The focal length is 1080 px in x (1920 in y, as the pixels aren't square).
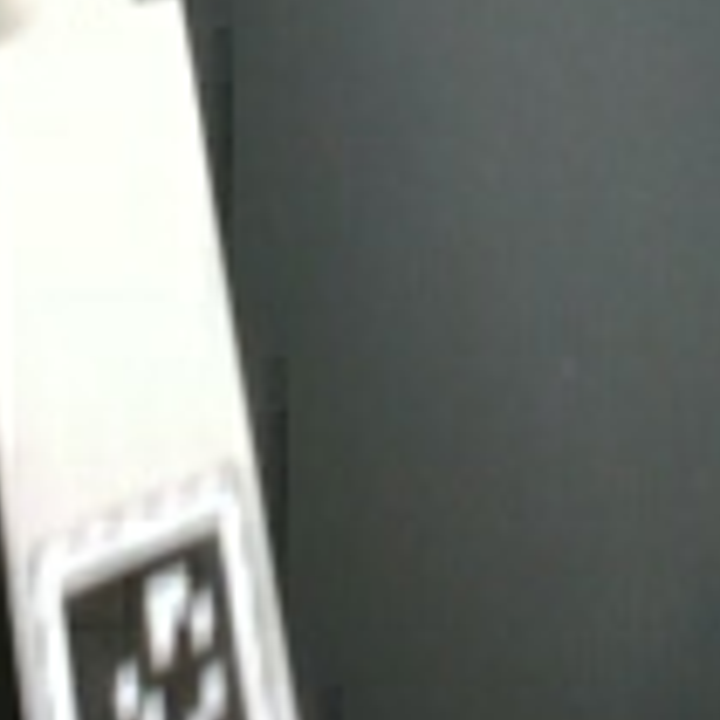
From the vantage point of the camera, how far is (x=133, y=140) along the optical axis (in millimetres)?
131

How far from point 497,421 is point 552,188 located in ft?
0.083

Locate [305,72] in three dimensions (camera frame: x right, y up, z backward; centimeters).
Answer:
(-0.9, 2.6, -17.3)

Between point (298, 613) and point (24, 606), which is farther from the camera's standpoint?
point (298, 613)

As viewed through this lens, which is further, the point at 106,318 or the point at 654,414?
the point at 654,414

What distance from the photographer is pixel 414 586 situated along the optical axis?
16.5 centimetres

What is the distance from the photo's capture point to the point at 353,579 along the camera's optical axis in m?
0.163

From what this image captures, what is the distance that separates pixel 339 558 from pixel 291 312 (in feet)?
0.073

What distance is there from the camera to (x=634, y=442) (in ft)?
0.589

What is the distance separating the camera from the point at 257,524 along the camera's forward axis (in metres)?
0.128

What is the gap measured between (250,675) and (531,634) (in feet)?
0.191

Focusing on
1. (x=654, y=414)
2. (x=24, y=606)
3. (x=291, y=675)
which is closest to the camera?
(x=24, y=606)

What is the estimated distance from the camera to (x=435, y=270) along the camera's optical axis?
0.571 ft

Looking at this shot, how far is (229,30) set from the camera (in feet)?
0.557

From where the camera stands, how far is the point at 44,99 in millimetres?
129

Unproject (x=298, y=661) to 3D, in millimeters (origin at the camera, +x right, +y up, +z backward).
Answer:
(-9, -25, -158)

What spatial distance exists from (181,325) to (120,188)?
12mm

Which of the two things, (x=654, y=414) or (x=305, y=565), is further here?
(x=654, y=414)

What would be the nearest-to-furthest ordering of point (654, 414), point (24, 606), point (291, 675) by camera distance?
point (24, 606) < point (291, 675) < point (654, 414)

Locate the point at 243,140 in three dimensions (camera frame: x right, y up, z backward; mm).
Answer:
(-18, 19, -168)

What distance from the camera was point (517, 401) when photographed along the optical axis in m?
0.175

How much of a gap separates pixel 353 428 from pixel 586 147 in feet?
0.165

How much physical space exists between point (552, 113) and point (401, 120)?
1.05 inches
